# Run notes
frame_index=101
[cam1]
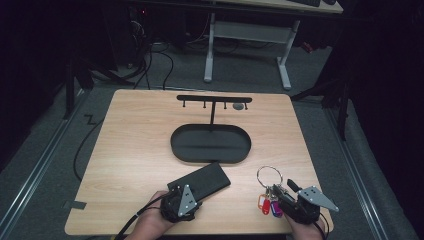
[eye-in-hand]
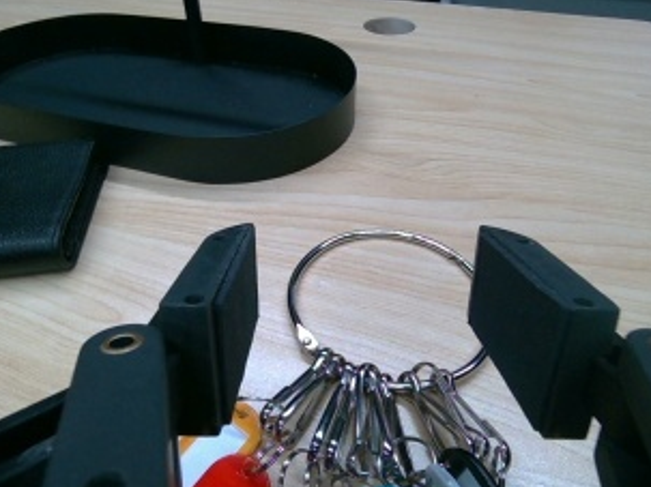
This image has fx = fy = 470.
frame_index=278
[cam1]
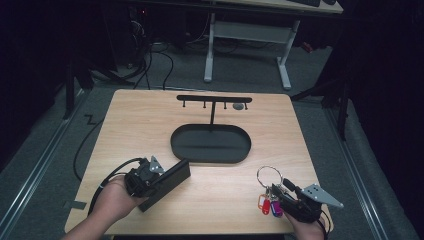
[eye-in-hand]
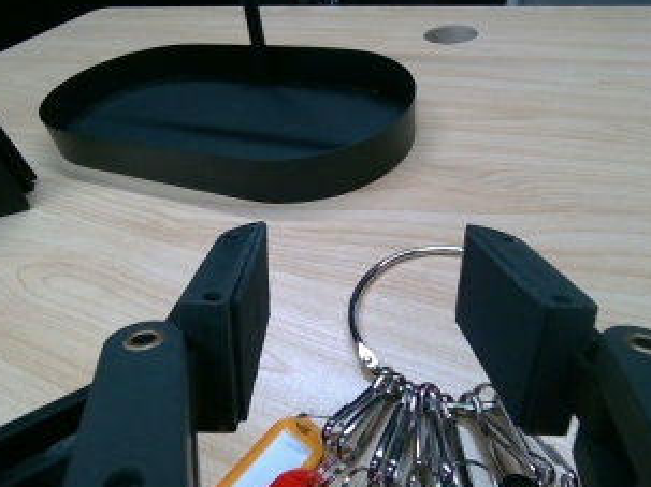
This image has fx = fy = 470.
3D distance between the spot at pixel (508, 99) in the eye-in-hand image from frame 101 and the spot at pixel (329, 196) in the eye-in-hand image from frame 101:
16.8 cm
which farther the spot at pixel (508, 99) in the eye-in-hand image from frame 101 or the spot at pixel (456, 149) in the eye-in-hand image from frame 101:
the spot at pixel (508, 99) in the eye-in-hand image from frame 101
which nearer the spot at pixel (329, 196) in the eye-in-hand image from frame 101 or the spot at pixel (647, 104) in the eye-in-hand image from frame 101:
the spot at pixel (329, 196) in the eye-in-hand image from frame 101
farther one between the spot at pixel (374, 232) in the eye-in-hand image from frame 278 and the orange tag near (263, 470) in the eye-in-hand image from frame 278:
the spot at pixel (374, 232) in the eye-in-hand image from frame 278
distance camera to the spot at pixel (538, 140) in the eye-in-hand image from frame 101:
29.0 cm
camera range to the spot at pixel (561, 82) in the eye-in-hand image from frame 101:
35.0 cm
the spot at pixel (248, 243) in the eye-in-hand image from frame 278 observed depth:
9.5 cm
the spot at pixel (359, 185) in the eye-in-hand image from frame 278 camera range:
27.2 cm
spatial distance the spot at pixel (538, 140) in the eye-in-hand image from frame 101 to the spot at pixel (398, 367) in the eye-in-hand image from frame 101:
19.2 cm
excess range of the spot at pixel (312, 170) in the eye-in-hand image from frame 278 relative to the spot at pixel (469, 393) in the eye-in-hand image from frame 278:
9.0 cm
